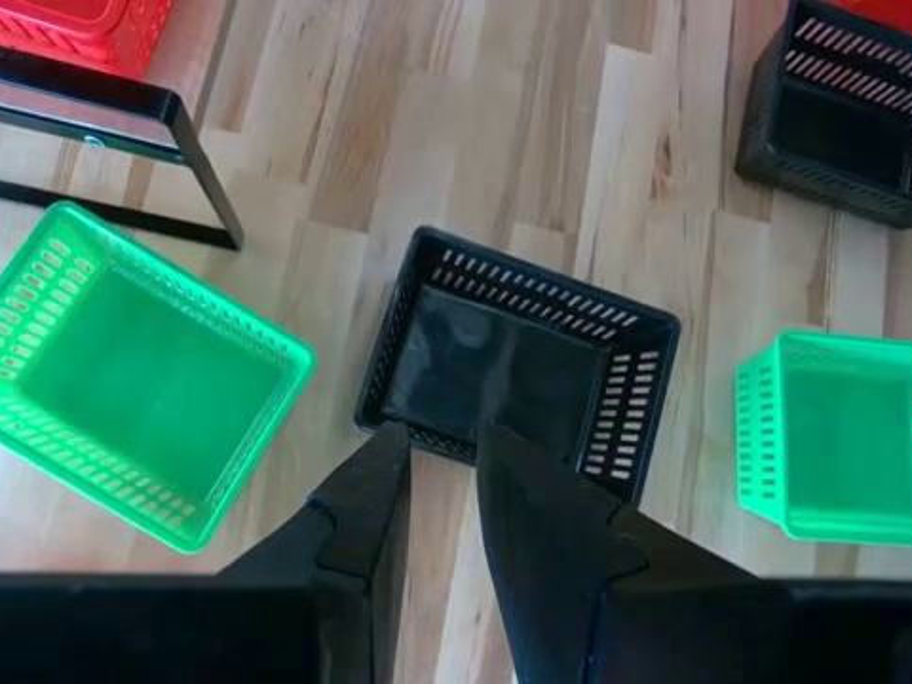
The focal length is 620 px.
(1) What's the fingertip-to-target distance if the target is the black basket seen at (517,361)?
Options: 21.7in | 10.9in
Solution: 10.9in
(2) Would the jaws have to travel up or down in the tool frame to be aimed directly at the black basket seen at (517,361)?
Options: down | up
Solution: down
